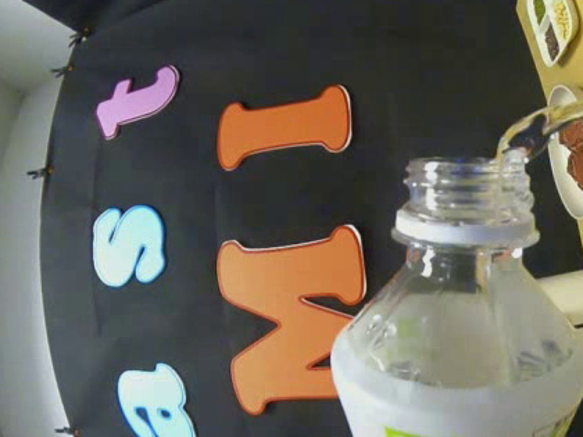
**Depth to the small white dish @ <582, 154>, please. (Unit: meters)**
Approximately 0.499 m.

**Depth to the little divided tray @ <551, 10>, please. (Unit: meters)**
Approximately 0.508 m.

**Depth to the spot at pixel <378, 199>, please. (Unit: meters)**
Approximately 0.809 m.

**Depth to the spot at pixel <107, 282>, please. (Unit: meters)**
Approximately 1.113 m.

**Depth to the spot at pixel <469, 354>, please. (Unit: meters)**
Approximately 0.078 m.

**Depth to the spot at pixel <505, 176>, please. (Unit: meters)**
Approximately 0.083 m.

